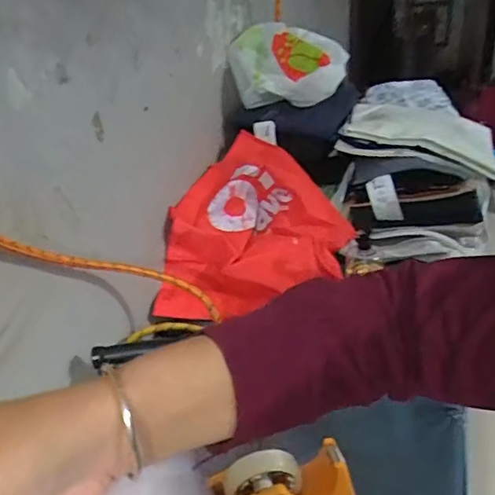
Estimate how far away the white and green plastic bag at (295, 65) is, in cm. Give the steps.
Edges: (227, 60), (348, 60)
Actual span: about 30.4 cm
Span in pixels = 348 - 227 = 121 px
Focal length: about 510 px
Distance from the camera = focal length * actual span / span in pixels = 510 * 30.4 / 121 = 128.1 cm
